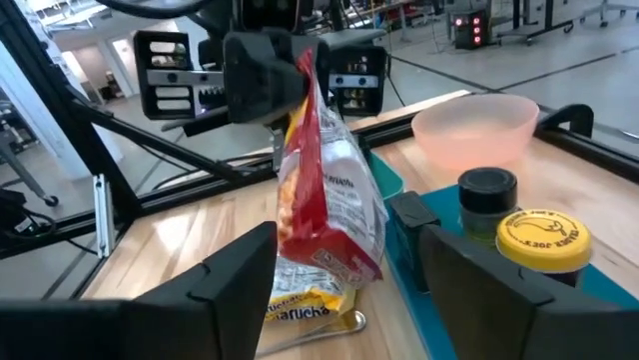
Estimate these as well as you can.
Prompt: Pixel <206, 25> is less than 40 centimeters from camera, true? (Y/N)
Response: Y.

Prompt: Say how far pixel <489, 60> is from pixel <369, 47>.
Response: Approximately 452.2 centimeters.

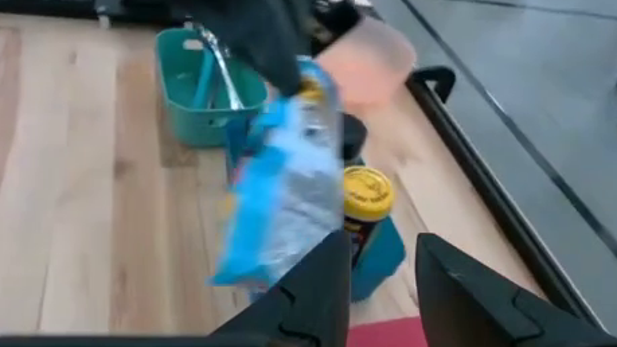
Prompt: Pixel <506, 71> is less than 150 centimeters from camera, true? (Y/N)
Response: N.

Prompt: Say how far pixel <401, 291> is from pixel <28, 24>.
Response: Approximately 56.1 centimeters.

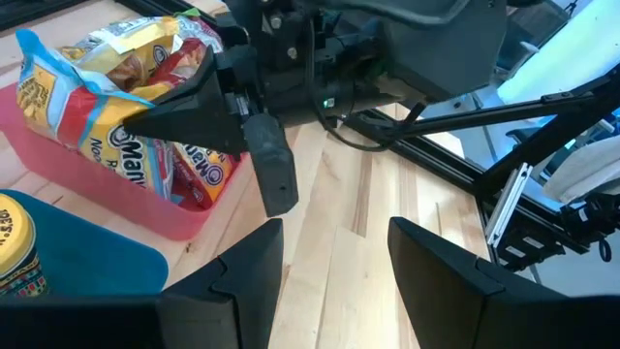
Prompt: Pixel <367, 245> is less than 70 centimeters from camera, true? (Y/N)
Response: Y.

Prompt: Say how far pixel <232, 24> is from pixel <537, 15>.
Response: Approximately 386.8 centimeters.

